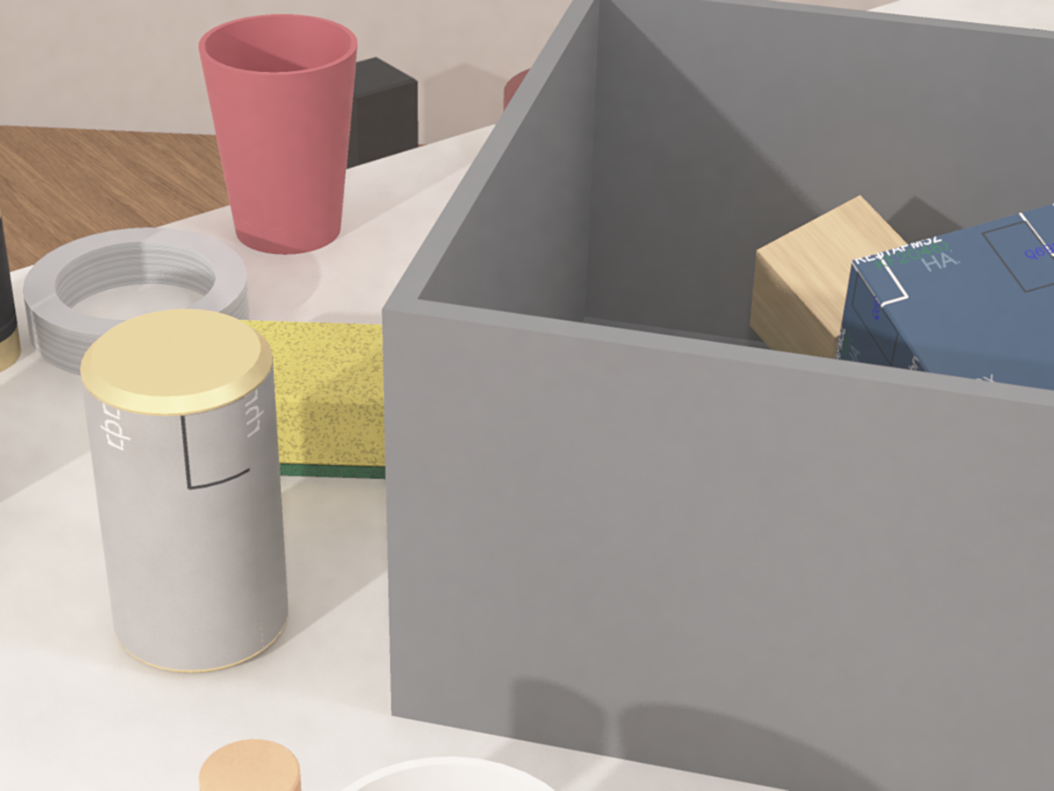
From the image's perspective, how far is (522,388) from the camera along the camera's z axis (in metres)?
0.57

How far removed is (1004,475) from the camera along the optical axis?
0.55 m

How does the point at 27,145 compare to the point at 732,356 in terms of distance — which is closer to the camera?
the point at 732,356

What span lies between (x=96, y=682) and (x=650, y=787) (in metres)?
0.21

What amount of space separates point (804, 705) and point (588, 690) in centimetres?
7.4

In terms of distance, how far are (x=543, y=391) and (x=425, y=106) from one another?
2.67 meters

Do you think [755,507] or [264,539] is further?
[264,539]

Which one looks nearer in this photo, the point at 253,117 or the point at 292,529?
the point at 292,529

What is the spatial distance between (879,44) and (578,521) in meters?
0.30

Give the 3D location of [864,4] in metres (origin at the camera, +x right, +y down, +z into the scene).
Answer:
(0.562, -0.650, 3.046)

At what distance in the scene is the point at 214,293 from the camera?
0.86m

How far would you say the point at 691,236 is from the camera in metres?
0.86

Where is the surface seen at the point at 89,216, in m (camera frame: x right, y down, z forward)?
(-0.712, -0.291, 2.974)

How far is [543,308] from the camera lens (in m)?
0.78

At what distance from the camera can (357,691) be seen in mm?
671

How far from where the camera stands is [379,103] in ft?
8.60

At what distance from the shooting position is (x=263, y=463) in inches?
25.35
